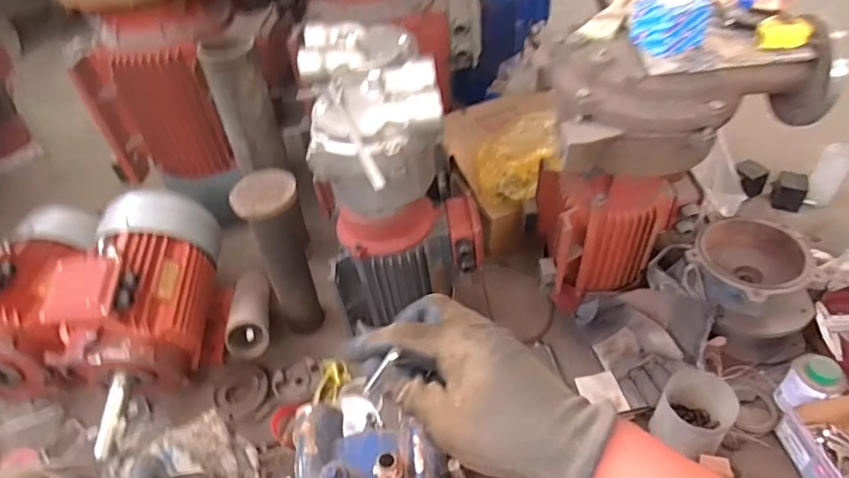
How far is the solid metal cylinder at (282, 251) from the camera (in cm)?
114.3
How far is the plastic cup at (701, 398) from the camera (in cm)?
95.2
